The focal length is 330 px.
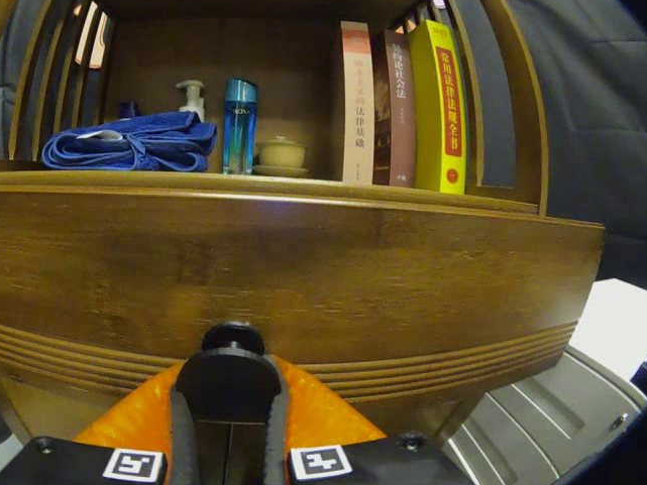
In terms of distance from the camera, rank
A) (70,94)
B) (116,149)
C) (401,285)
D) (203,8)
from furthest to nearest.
(203,8)
(70,94)
(116,149)
(401,285)

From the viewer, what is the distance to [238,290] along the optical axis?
0.524 ft

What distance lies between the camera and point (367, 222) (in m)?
0.169

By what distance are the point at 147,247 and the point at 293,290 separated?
0.255ft

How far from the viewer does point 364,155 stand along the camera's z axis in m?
0.463

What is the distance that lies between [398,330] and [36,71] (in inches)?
21.84

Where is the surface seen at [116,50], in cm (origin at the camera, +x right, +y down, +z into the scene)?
(-39.6, -47.3, 47.8)

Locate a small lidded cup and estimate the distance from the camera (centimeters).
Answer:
(282, 153), 53.1 centimeters

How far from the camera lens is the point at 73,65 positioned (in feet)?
1.127

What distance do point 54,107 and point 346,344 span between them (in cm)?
52.4

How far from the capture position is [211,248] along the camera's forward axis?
6.02 inches

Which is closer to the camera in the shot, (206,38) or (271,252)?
(271,252)

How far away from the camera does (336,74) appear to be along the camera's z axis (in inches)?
20.02

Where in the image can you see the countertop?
(318, 188)

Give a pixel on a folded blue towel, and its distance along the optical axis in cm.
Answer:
(131, 143), 29.7 cm

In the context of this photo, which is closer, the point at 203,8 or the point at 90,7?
the point at 90,7

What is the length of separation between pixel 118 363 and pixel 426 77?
52.9 cm

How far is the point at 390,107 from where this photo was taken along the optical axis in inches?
18.32

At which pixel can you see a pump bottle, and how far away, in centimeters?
[193,99], 51.7 centimeters

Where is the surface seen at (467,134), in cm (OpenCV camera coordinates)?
(21.6, -16.6, 41.5)

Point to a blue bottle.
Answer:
(237, 125)

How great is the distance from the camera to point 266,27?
1.824 ft
